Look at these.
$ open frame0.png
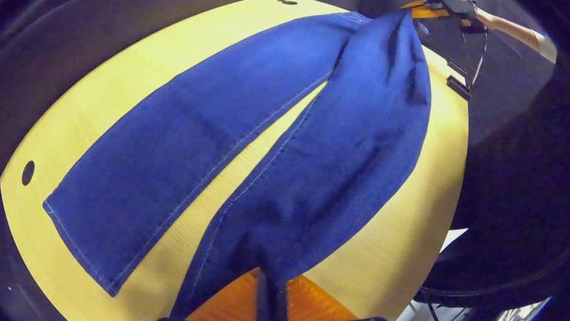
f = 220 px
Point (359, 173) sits 21.2 cm from the camera.
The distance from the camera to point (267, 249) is 16.8 cm.
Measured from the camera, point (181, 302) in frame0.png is 14.8 cm away.
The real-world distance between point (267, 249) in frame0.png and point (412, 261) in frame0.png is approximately 17.4 cm.
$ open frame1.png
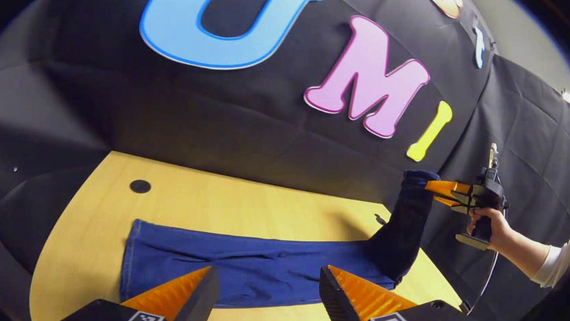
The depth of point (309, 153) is 61.9 cm.
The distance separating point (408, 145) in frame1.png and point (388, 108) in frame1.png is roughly 22.5 cm.
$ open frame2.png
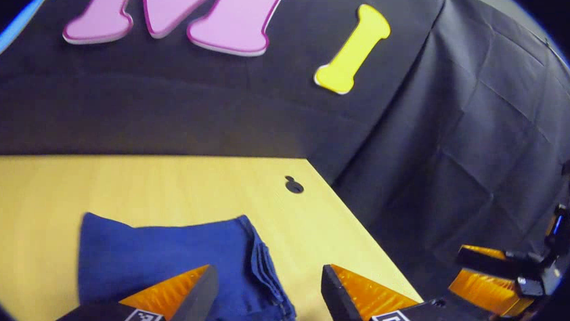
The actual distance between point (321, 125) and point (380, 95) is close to 20.6 cm.
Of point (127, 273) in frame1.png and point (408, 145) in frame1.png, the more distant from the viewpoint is point (408, 145) in frame1.png.
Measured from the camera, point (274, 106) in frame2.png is 43.3 cm away.
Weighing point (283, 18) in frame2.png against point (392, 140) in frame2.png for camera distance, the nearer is point (283, 18) in frame2.png.
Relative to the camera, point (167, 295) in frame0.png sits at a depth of 15.7 cm.
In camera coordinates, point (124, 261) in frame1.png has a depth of 24.7 cm.
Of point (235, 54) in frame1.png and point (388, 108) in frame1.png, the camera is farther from point (388, 108) in frame1.png.
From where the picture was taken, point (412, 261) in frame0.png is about 19.6 cm away.
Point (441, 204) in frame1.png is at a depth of 91.2 cm.
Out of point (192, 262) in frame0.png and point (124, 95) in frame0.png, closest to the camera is point (192, 262) in frame0.png.
